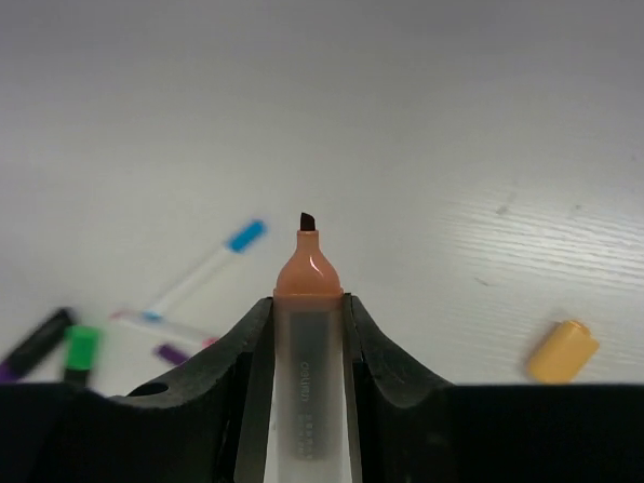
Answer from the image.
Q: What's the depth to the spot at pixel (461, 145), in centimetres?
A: 29.4 centimetres
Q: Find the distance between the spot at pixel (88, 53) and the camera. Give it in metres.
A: 0.413 metres
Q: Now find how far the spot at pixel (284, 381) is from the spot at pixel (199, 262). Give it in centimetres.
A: 22.1 centimetres
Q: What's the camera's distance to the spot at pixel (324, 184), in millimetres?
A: 321 millimetres
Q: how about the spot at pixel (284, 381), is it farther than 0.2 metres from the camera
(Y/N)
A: N
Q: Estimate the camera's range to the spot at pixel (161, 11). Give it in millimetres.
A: 391 millimetres
